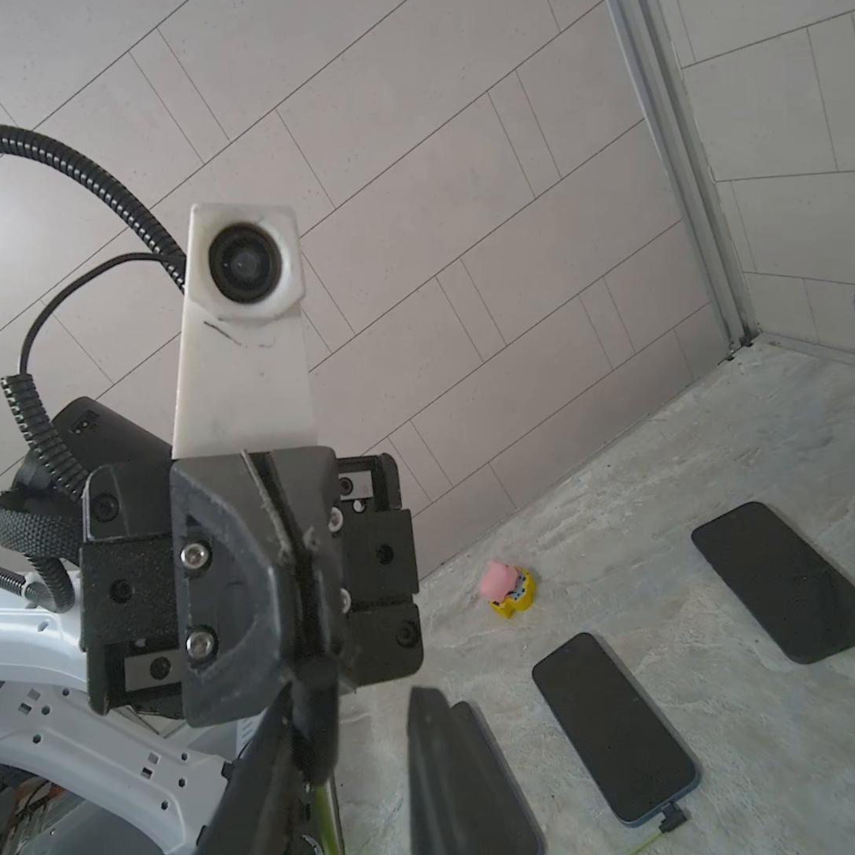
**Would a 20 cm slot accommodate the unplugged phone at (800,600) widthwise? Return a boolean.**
true

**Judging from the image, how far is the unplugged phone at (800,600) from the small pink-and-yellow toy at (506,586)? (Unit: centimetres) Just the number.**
26.1

